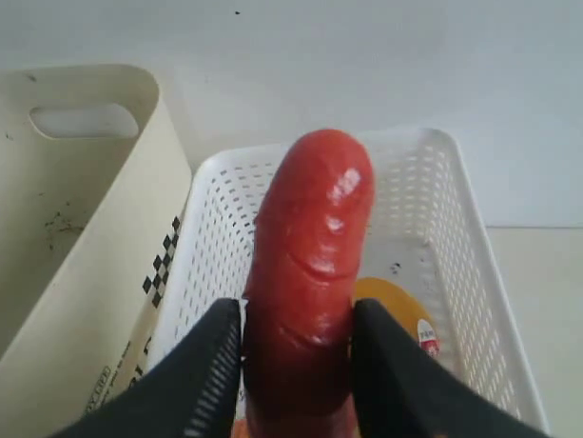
Prompt: the depth at the red sausage at <310, 250>? [centimetres]
Response: 10.0

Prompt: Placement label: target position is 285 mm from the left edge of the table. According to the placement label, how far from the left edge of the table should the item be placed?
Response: 285 mm

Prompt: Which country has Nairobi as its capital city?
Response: Kenya

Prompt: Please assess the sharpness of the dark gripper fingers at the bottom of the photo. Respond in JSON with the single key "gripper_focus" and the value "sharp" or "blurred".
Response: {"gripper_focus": "blurred"}

Prompt: I'd like the distance from the camera to the white lattice basket at <448, 240>. [centimetres]
Response: 26.4

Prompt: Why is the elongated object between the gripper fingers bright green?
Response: The elongated object between the gripper fingers is red, not green.

Prompt: Work out how far the red sausage at <310, 250> is from the white lattice basket at <448, 240>. [centimetres]
Response: 18.4

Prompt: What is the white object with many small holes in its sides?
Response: A perforated plastic basket

